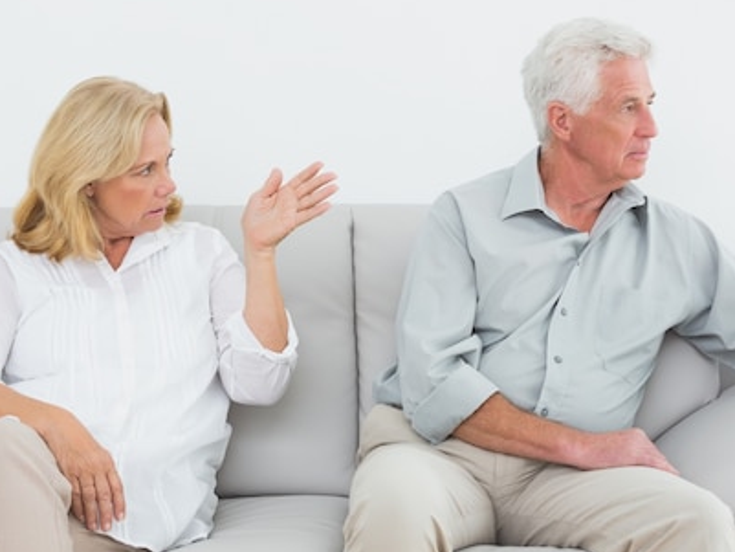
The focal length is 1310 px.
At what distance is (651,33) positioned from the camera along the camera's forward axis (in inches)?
114

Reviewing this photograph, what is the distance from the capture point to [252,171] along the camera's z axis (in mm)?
2952

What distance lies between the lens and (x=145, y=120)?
2.38 metres

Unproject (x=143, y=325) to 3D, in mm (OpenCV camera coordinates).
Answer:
(-403, 89, 2352)

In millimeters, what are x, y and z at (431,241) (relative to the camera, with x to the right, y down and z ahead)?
(119, -65, 2434)

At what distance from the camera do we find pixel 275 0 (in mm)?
2940

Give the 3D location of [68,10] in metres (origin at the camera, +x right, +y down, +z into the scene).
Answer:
(-0.68, -0.61, 2.98)

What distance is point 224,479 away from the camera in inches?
98.9

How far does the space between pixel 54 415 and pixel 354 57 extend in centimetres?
118

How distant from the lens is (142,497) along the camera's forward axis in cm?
218

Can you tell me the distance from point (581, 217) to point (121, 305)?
873mm

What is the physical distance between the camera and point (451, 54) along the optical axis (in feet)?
9.59

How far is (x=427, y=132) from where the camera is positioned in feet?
9.63

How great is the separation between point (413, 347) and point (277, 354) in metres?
0.24

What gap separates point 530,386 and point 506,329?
0.12 m

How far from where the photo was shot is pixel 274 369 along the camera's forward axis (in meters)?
2.33

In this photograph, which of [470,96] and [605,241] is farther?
[470,96]

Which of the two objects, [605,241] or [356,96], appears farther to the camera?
[356,96]

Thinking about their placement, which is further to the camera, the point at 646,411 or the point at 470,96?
the point at 470,96

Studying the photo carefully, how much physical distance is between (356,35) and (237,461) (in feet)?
3.33

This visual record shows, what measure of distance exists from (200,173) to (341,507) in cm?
92
